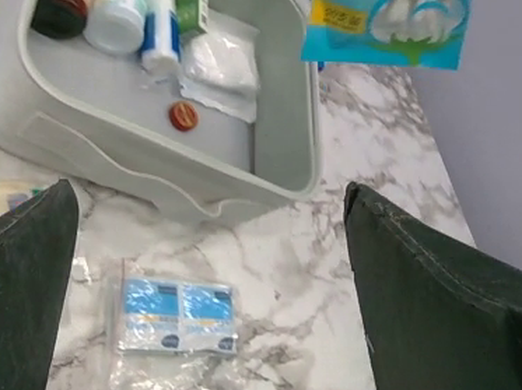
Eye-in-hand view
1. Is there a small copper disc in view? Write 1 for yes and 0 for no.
1
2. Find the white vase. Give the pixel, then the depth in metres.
I'd need a view that shows the white vase, and this one doesn't.
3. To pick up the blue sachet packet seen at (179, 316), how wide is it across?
0.049 metres.
